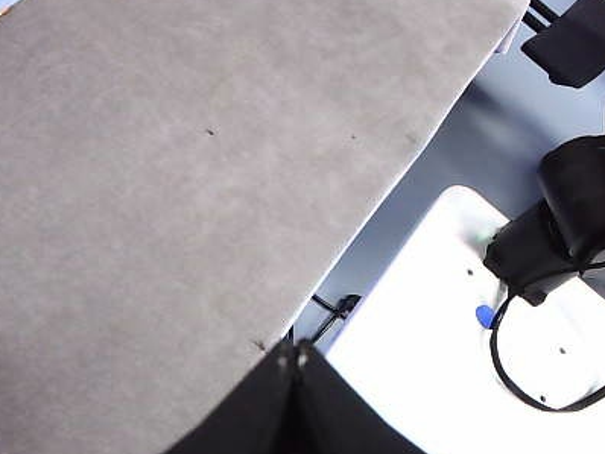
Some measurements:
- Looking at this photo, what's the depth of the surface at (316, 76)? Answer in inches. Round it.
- 23 inches
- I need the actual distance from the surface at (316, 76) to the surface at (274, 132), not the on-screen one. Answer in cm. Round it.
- 8 centimeters
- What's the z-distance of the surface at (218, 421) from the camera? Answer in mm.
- 97 millimeters
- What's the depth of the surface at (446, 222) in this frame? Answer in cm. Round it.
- 56 centimeters
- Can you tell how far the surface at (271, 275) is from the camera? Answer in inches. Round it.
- 18 inches
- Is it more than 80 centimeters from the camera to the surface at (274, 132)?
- no
